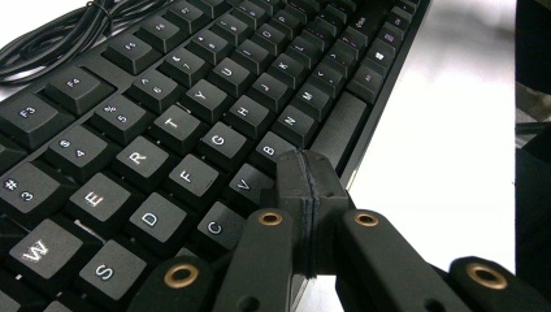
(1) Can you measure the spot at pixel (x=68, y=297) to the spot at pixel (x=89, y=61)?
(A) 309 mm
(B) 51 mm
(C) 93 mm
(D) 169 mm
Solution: C
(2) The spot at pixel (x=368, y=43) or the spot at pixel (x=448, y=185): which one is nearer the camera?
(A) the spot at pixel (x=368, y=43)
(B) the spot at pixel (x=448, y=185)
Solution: B
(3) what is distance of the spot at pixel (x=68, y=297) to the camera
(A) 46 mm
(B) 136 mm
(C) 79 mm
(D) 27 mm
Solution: C
